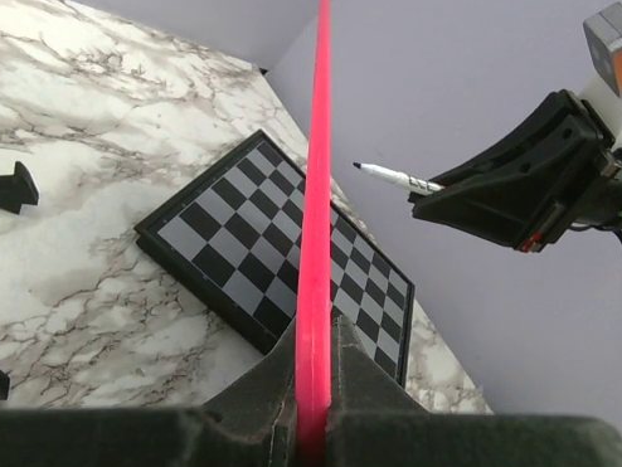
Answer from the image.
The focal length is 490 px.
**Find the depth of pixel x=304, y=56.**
Around 88.6 centimetres

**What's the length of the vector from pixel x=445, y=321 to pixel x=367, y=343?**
Around 28.6 centimetres

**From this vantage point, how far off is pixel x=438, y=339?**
Around 72.5 centimetres

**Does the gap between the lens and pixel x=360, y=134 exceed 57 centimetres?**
Yes

